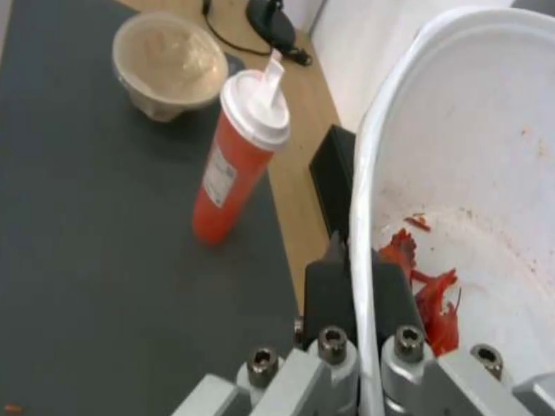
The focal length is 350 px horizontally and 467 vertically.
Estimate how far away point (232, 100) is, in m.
0.401
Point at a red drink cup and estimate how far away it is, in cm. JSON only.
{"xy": [237, 163], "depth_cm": 42.7}
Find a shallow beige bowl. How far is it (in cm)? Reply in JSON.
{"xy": [168, 64], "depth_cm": 61.2}
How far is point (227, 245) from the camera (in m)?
0.540
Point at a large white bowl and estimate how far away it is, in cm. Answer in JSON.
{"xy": [518, 174], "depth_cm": 20.0}
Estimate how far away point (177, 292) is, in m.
0.460
